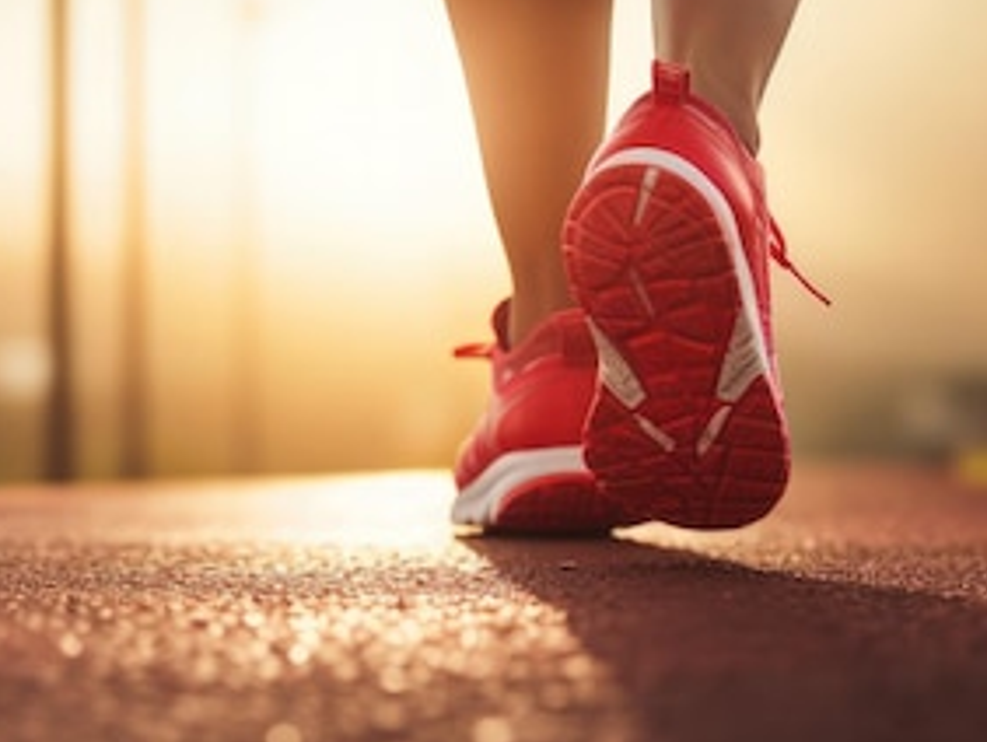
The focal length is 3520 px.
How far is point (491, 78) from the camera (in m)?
1.99
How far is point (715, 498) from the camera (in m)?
1.69
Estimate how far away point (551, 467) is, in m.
1.89
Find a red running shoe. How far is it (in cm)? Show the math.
Position in the image: (680, 313)
Edges: (659, 61), (698, 526)
Size in the image = sqrt((698 - 659)^2 + (526 - 61)^2) = 467 px
Physical size ≈ 22.0 cm
Distance = focal length * physical size / size in the image = 3520 * 22.0 / 467 = 165.8 cm
